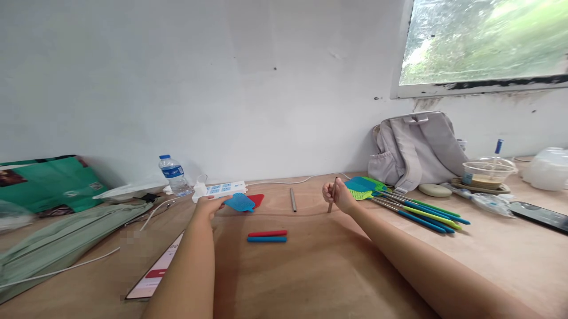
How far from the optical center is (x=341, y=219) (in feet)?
1.271

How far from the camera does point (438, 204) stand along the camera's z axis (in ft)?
1.399

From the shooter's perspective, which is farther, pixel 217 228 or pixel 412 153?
pixel 412 153

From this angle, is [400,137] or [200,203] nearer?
[200,203]

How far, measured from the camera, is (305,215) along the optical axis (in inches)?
16.57

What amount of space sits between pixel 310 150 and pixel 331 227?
0.414m

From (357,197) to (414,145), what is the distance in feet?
1.149

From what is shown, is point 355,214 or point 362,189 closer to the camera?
point 355,214

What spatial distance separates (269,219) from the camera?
1.364 feet

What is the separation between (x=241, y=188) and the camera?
0.588m

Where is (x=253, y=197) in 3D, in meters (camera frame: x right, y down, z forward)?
(-0.132, 0.184, 0.543)

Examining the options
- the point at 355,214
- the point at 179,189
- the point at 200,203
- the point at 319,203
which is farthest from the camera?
the point at 179,189

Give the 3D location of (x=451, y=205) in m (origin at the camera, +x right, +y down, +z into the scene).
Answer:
(0.488, 0.175, 0.423)

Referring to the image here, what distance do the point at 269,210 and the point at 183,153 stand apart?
527 millimetres

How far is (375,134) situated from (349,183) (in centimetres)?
32.4

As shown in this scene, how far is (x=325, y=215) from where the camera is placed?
411 millimetres

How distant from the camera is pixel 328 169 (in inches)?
27.24

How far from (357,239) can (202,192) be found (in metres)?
0.539

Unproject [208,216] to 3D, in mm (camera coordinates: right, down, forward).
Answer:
(-181, 167, 322)

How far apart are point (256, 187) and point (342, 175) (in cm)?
40.2

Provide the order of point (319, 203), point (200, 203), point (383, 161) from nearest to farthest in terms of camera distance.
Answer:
point (200, 203), point (319, 203), point (383, 161)

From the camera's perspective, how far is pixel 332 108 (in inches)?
23.68

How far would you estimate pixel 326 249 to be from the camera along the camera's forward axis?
29.9cm
